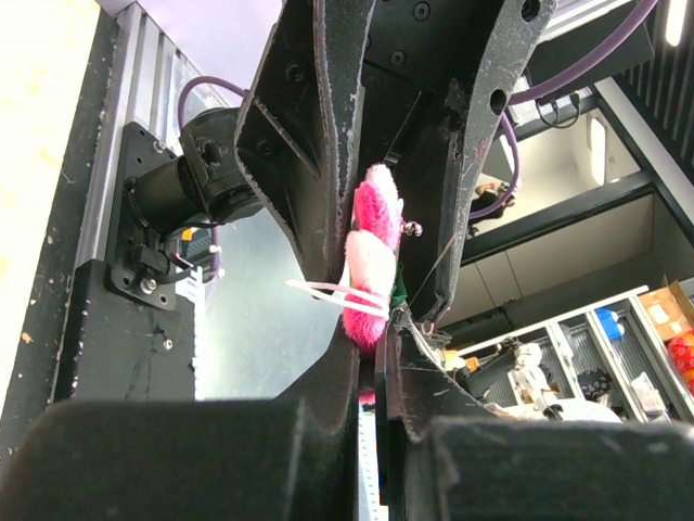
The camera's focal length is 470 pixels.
Of the point at (378,178) and the point at (618,102), nearest the camera position is the point at (378,178).
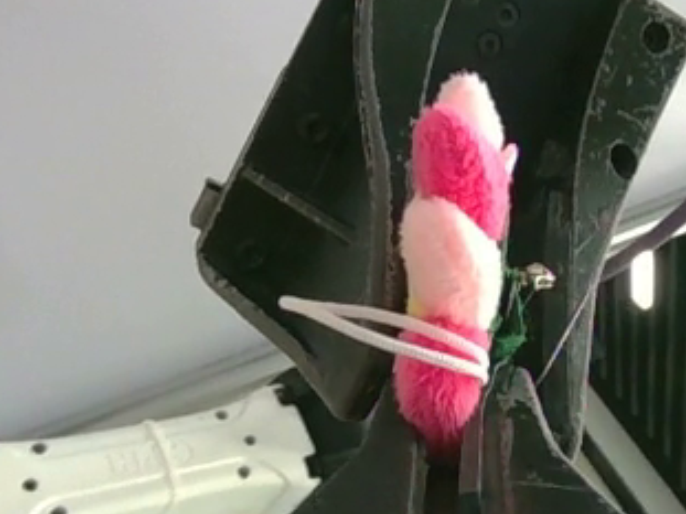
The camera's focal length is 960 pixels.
Of the point at (301,65) and the point at (135,433), nearest the camera position is the point at (301,65).
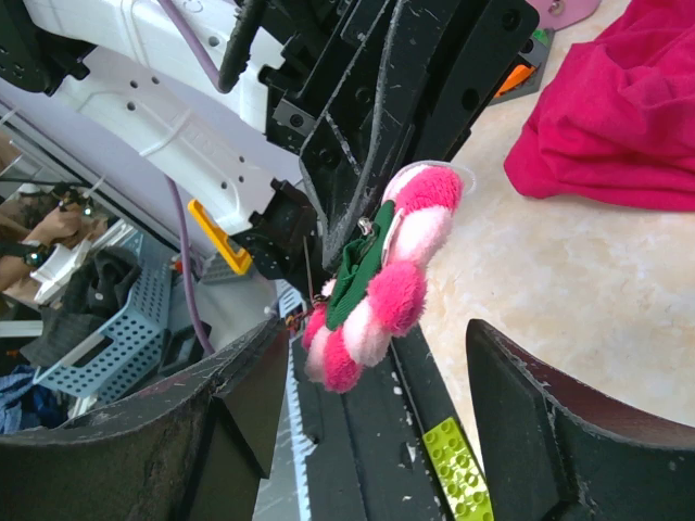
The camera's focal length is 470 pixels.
Of the point at (563,442) and the point at (359,30), nearest the camera position is the point at (563,442).
